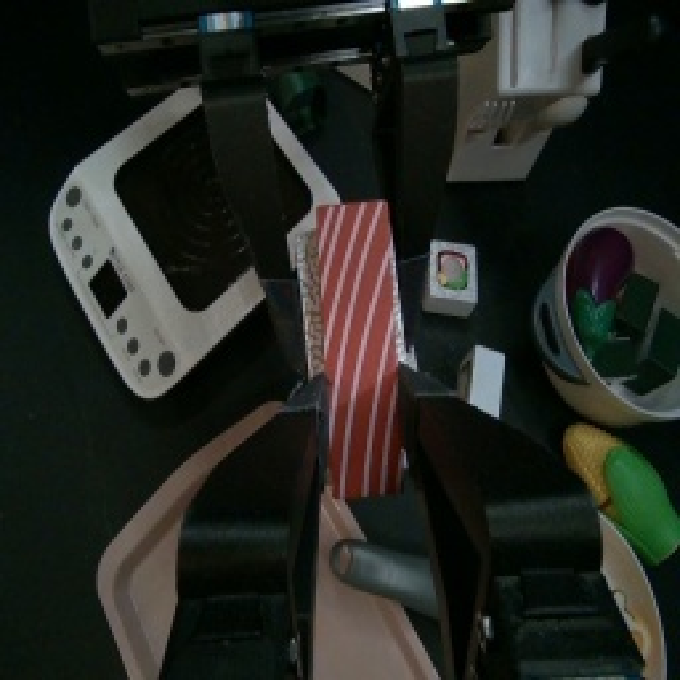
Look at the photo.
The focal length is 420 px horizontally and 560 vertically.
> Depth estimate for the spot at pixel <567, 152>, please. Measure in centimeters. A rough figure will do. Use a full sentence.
The spot at pixel <567, 152> has a depth from the camera of 40 cm.
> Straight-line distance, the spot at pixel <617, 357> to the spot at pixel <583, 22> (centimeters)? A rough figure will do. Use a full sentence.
Going straight from the spot at pixel <617, 357> to the spot at pixel <583, 22> covers 17 cm.
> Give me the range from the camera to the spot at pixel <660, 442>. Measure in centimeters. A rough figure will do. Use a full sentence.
The distance from the camera to the spot at pixel <660, 442> is 33 cm.
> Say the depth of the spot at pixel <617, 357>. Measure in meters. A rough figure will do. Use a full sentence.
The camera sees the spot at pixel <617, 357> at a depth of 0.29 m.
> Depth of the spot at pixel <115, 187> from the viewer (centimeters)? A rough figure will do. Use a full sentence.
From the viewpoint of this photo, the spot at pixel <115, 187> is 32 cm away.
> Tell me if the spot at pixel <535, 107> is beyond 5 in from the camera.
yep
